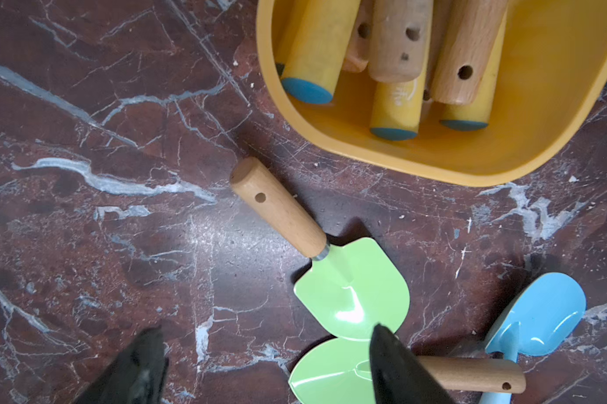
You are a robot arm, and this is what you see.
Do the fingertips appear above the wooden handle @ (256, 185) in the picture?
No.
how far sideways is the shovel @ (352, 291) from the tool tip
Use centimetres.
Compared with the fingertips, the shovel @ (352, 291) sits off to the side by 6.8 cm to the right.
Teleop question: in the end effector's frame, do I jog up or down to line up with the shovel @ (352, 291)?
In the gripper's own frame, pointing straight at the shovel @ (352, 291) requires the gripper to move down.
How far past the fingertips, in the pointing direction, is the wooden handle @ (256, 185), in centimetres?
For the fingertips to be even with the wooden handle @ (256, 185), the arm must advance 8.3 cm.
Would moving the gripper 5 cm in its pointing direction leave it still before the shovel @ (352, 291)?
yes
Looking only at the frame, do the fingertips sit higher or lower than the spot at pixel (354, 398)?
In the frame, the fingertips appear higher than the spot at pixel (354, 398).
